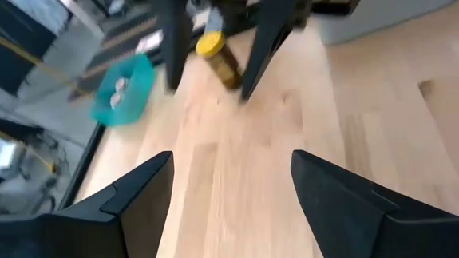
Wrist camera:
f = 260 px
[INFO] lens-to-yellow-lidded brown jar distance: 16 in
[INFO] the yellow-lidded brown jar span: 4 in
